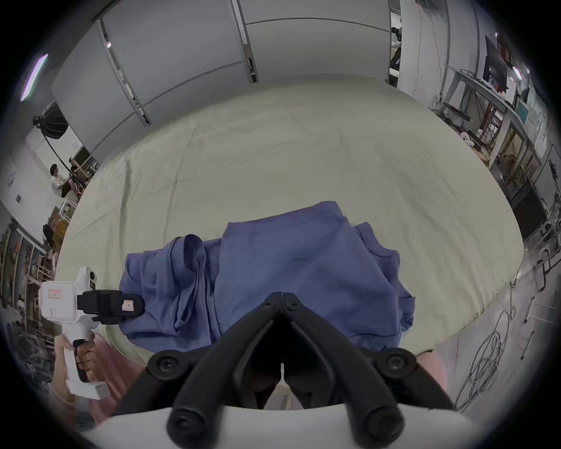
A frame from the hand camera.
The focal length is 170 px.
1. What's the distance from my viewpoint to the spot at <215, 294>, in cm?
19cm
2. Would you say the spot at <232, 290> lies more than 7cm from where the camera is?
yep
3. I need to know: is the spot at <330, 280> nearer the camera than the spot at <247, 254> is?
yep
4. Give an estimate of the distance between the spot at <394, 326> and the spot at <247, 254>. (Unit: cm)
19cm
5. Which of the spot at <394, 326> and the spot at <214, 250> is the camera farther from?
the spot at <214, 250>
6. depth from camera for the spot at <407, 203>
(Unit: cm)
21cm
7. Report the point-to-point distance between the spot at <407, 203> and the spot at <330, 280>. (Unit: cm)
18cm
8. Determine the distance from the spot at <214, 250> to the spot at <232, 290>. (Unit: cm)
7cm
